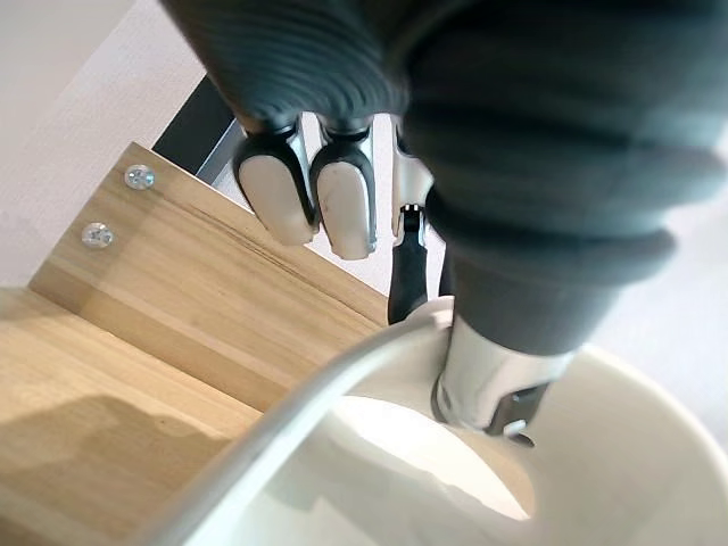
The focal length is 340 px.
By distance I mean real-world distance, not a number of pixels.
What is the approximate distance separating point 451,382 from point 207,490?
0.174 ft

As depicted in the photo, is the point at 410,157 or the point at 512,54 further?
the point at 410,157

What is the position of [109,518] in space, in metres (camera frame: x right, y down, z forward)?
(-0.049, 0.044, 0.063)

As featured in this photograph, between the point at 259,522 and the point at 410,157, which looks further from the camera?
the point at 410,157

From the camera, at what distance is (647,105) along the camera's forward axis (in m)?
0.042

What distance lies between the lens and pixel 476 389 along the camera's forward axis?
0.243ft

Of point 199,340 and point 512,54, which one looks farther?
point 199,340

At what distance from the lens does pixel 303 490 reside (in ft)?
0.328

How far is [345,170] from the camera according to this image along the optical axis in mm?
88

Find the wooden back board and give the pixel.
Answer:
[205,283]

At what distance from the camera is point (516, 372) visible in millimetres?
67

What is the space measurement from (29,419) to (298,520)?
2.65 inches

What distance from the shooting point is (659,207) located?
50 mm

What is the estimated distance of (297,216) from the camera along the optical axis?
103 mm

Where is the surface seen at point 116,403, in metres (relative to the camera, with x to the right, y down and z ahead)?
(-0.070, 0.033, 0.093)

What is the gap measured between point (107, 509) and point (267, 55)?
88 millimetres

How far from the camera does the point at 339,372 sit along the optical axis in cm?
7.8

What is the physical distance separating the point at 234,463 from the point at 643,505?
12.0 centimetres
